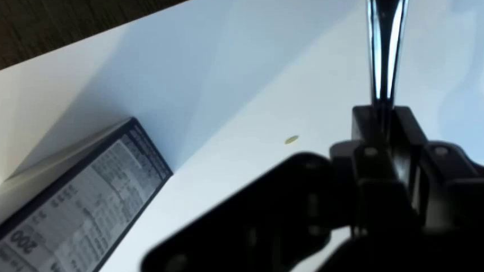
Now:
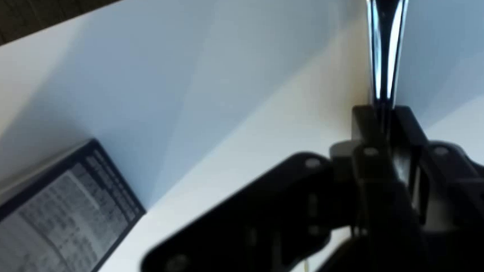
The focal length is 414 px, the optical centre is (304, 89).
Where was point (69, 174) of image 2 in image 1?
[119, 141]
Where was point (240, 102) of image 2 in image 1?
[246, 88]
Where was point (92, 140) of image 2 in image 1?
[132, 118]
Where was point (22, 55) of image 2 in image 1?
[79, 53]
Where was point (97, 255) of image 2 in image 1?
[142, 200]
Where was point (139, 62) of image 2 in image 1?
[168, 59]
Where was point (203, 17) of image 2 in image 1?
[217, 24]
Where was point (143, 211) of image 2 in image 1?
[171, 173]
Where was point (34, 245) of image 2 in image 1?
[103, 188]
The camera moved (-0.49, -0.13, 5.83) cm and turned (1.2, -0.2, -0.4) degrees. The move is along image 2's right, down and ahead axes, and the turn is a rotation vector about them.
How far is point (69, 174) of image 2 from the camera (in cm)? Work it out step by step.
In image 1: (119, 141)
Lens distortion: small
Corrected for the turn = (119, 141) rotated by (-1.2, 0.2, 0.4) degrees = (120, 148)
Disparity in x = 120 − 69 = 51 px
Pixels from centre = 120 − 304 = -184 px
Depth = (focal length × move right − pixels from centre × move ahead) ÷ disparity = (414 × (-0.49) − (-184) × 5.83) ÷ 51 = (-202.86 − (-1072.72)) ÷ 51 = 869.86 ÷ 51 = 17.1 cm
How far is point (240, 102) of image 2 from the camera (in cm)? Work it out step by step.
In image 1: (246, 88)
Lens distortion: small
Corrected for the turn = (246, 88) rotated by (-1.2, 0.2, 0.4) degrees = (247, 96)
Disparity in x = 247 − 240 = 7 px, too small to triangulate
Depth by eye ≈ 18.1 cm
